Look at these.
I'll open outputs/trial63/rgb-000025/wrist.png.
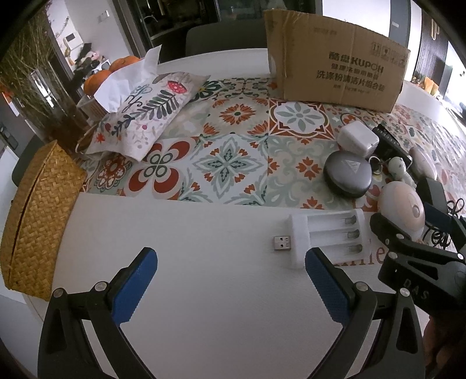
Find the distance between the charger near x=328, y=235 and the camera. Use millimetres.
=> 144
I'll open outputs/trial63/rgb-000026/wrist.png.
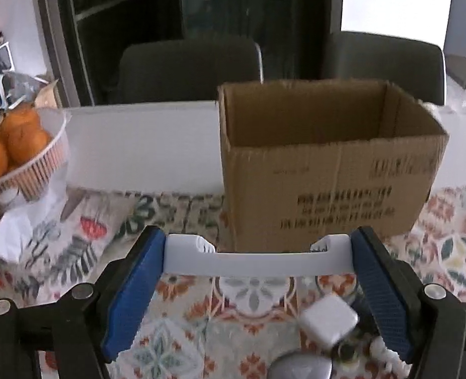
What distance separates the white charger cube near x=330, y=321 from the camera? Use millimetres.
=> 263
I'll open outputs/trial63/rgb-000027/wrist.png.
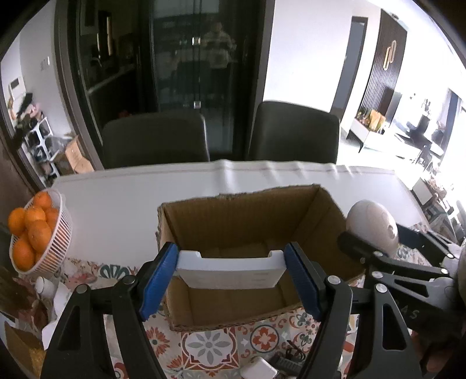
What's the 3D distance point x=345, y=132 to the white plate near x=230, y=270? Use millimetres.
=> 3045
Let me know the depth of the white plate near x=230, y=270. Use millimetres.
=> 106
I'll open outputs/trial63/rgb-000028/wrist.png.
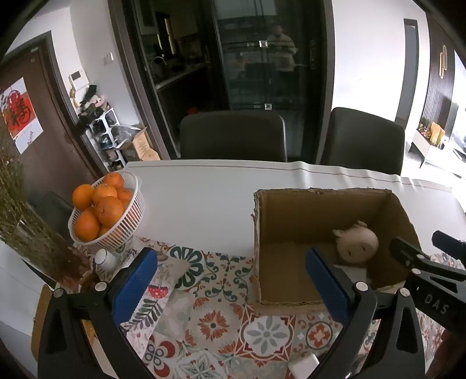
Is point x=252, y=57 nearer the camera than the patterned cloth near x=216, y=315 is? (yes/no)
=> no
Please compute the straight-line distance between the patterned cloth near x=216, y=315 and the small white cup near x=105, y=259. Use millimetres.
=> 244
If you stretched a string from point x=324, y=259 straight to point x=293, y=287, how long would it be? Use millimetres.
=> 225
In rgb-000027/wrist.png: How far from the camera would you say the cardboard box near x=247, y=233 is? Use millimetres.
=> 306
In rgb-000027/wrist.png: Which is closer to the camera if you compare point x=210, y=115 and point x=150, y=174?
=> point x=150, y=174
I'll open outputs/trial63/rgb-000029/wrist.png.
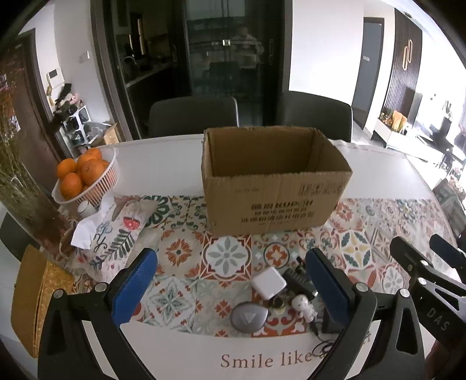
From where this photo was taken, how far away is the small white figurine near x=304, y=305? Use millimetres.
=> 227
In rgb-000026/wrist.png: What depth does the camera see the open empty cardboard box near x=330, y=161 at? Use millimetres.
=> 270
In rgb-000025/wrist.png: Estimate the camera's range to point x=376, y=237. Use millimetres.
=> 133
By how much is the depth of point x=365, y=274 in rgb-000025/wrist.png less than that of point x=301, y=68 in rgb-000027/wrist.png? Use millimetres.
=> 815
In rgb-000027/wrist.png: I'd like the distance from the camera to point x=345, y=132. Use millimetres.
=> 2288
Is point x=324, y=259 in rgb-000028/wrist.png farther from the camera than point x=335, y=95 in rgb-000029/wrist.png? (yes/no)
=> no
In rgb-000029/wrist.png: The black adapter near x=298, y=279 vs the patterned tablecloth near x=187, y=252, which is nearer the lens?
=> black adapter
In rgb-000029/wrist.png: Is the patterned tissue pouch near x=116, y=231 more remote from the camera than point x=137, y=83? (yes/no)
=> no
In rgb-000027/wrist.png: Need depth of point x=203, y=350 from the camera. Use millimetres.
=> 211
